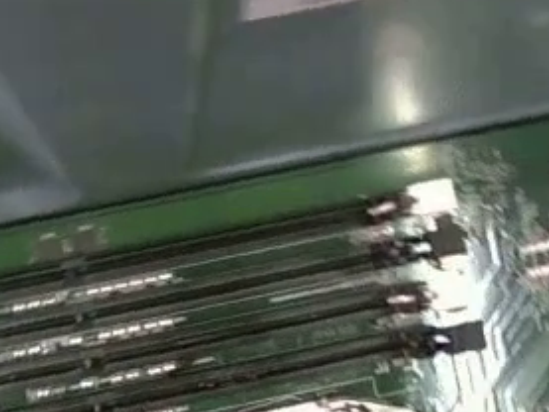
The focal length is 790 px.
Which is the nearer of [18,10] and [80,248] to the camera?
[18,10]

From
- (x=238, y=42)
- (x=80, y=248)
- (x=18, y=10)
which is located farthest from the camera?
(x=80, y=248)

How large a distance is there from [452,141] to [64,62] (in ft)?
0.409

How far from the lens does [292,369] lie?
0.584 ft

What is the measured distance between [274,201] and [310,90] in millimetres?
66

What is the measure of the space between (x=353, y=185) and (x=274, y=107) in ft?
0.207

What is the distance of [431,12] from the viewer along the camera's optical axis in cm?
9.5

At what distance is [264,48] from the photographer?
0.094 metres

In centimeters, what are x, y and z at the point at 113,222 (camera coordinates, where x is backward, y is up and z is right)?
(-17.7, -0.4, -3.7)

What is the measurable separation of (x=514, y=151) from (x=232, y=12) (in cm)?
12.8

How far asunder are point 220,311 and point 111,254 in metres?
0.028

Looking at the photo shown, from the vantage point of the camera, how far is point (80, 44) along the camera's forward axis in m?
0.080

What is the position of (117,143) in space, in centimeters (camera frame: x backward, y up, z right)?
(-12.8, 1.0, -2.6)

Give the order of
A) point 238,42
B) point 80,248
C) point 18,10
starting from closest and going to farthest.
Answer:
point 18,10
point 238,42
point 80,248

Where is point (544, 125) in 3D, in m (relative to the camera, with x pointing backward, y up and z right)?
(-0.195, 0.018, 0.062)

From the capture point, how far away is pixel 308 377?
0.586ft

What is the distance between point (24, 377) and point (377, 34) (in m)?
0.115

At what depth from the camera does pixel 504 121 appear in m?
0.188

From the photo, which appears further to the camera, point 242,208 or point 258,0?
point 242,208

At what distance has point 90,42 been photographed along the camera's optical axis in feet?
0.265

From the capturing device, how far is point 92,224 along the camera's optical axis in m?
0.176

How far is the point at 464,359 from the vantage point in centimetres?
18.6

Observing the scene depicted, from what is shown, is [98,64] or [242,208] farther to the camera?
[242,208]
